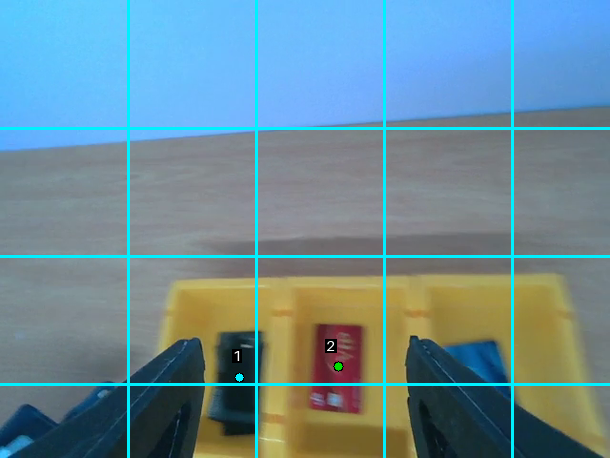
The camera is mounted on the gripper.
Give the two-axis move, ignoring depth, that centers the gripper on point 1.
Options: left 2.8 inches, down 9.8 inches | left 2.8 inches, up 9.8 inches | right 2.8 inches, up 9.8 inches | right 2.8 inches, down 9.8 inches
left 2.8 inches, down 9.8 inches
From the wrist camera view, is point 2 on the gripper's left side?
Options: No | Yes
No
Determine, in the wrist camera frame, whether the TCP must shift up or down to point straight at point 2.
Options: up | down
down
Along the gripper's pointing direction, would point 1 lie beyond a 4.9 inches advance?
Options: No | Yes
Yes
